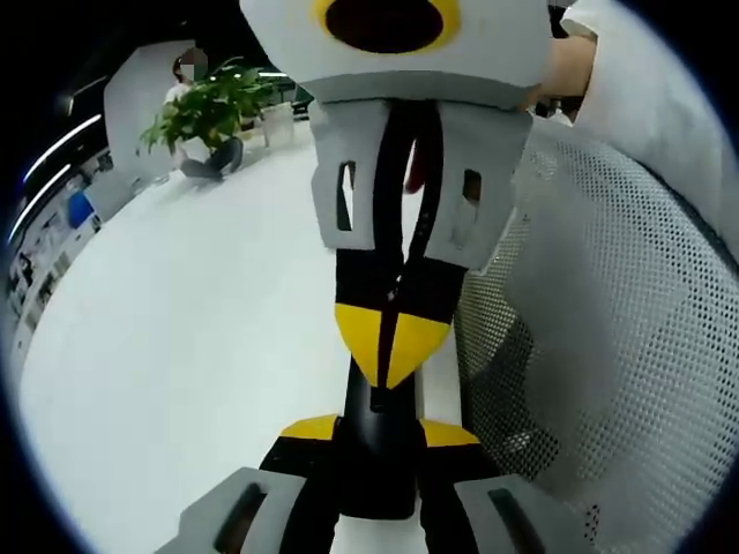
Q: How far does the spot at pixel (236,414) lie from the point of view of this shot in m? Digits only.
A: 0.136
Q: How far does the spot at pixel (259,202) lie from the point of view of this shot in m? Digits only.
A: 0.337
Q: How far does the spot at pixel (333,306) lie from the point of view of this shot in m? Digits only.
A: 0.203
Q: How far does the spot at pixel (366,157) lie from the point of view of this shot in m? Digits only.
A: 0.084
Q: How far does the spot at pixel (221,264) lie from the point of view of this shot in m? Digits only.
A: 0.239
